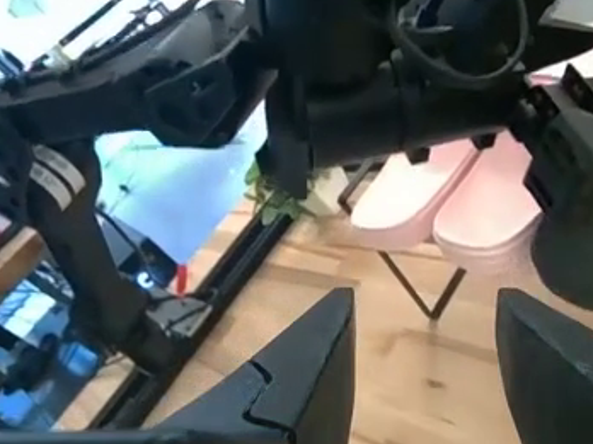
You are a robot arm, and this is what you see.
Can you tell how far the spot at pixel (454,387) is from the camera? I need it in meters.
~0.486 m
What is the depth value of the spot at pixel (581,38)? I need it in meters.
~0.330 m
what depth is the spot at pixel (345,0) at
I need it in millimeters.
~210 mm
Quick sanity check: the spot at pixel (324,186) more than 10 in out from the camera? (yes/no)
Yes
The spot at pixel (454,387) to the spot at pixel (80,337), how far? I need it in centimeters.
~44.8 cm
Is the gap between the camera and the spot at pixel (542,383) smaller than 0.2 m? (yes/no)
Yes
